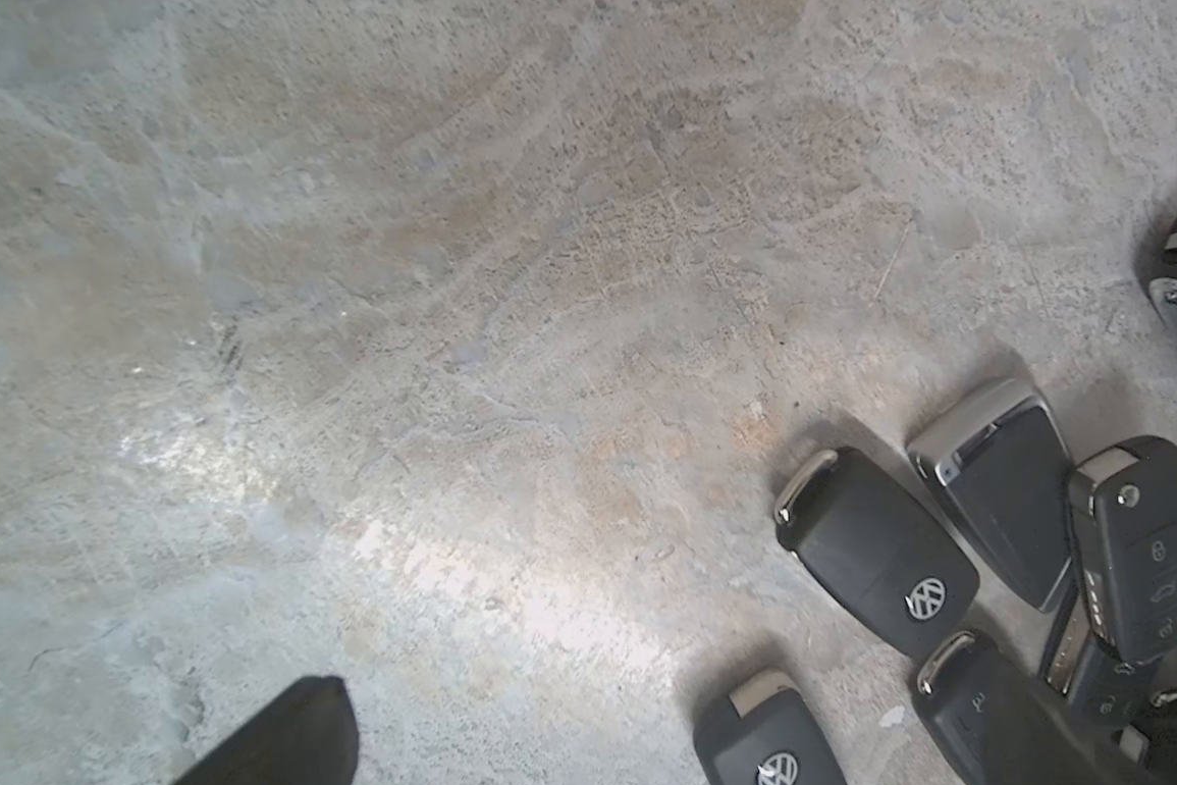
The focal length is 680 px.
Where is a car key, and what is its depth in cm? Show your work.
Pixel: (875, 550)
Endpoints: (831, 596), (918, 504)
Size in the image = √((918 - 831)² + (596 - 504)²) = 127 px
Real size ≈ 3.2 cm
Distance from the camera = focal length · real size / size in the image = 680 · 3.2 / 127 = 17.1 cm
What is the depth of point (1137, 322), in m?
0.214
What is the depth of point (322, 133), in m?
0.134
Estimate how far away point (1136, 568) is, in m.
0.193
